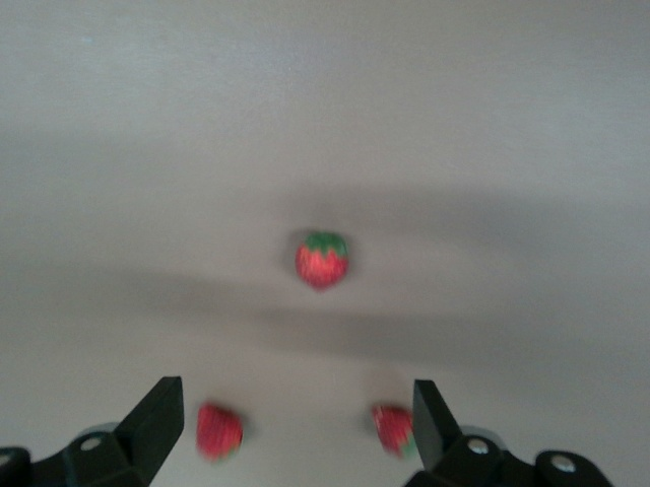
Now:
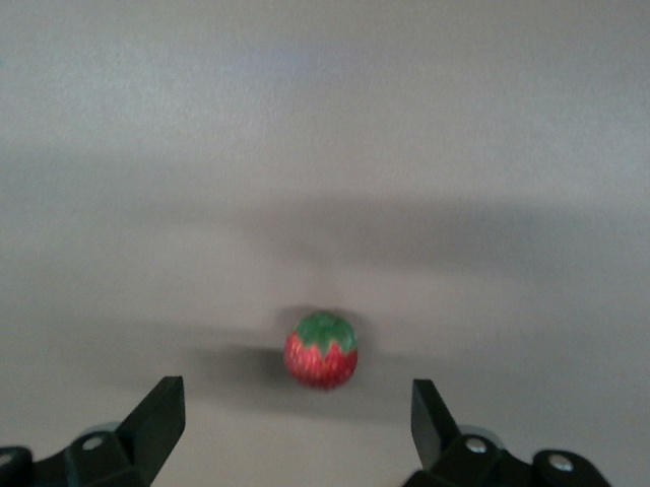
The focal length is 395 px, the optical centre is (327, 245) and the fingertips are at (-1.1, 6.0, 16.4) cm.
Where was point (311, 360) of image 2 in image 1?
[315, 261]
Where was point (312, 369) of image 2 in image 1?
[315, 268]
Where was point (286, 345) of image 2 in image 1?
[297, 254]
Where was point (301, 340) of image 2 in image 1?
[308, 247]
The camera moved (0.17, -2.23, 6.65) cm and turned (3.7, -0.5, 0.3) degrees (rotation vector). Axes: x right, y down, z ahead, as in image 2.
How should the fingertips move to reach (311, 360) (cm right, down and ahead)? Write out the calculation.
Match in image 1: (315, 261)
Lens distortion: small
Without the rotation = (315, 261) rotated by (-3.7, 0.5, -0.3) degrees = (319, 287)
Shift in y = 287 - 360 = -73 px
Pixels from centre = 287 - 245 = 42 px
Depth = (focal length * move down - pixels from centre * move ahead) / shift = (395 * (-2.23) - 42 * 6.65) / (-73) = (-880.85 - 279.3) / (-73) = -1160.15 / (-73) = 15.9 cm
Right of the camera = (x - centre x) * depth / focal length = (311 - 327) * 15.9 / 395 = -0.6 cm
Down from the camera = (y - centre y) * depth / focal length = (360 - 245) * 15.9 / 395 = 4.6 cm
Offset = (right, down, depth) - fingertips = (-0.6, 4.6, 15.9) - (-1.1, 6.0, 16.4) = (0.5, -1.4, -0.5) cm
Would the fingertips close on that exact spot? maybe
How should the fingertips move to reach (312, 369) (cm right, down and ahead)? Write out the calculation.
Match in image 1: (315, 268)
Lens distortion: small
Without the rotation = (315, 268) rotated by (-3.7, 0.5, -0.3) degrees = (319, 294)
Shift in y = 294 - 369 = -75 px
Pixels from centre = 294 - 245 = 49 px
Depth = (focal length * move down - pixels from centre * move ahead) / shift = (395 * (-2.23) - 49 * 6.65) / (-75) = (-880.85 - 325.85) / (-75) = -1206.7 / (-75) = 16.1 cm
Right of the camera = (x - centre x) * depth / focal length = (312 - 327) * 16.1 / 395 = -0.6 cm
Down from the camera = (y - centre y) * depth / focal length = (369 - 245) * 16.1 / 395 = 5.1 cm
Offset = (right, down, depth) - fingertips = (-0.6, 5.1, 16.1) - (-1.1, 6.0, 16.4) = (0.5, -0.9, -0.3) cm
Would the fingertips close on that exact spot? yes
